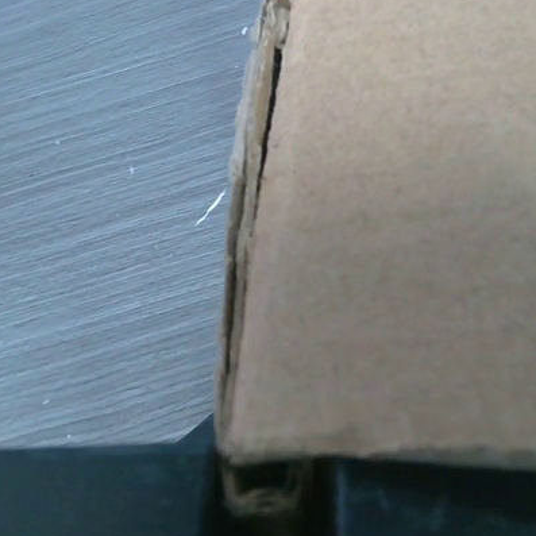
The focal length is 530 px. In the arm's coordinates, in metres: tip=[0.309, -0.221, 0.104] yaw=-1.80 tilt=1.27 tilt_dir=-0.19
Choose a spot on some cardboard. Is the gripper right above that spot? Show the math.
Cardboard: at (477, 213)
Spot straight below the gripper: (321, 413)
Error right in the image ~ 0.035 m
Error up in the image ~ -0.007 m (as if seen from straight overhead; perspective puts the point's pixel above the landing spot)
Image right, in the arm's axes = (cos(yaw), sin(yaw)) = (cos(-1.80), sin(-1.80)) = (-0.227, -0.974)
Image up, in the arm's axes = (-sin(yaw), cos(yaw)) = (0.974, -0.227)
Move = error right * image right + error up * image up = 0.035 * (-0.227, -0.974) + (-0.007) * (0.974, -0.227) = (-0.015, -0.033) m
Goal = tip + move = (0.309, -0.221) + (-0.015, -0.033) = (0.294, -0.254) m
Length of the move = sqrt((-0.015)**2 + (-0.033)**2) = 0.036 m
Lined up (within 0.02 m)? 0.036 >= 0.02, so no
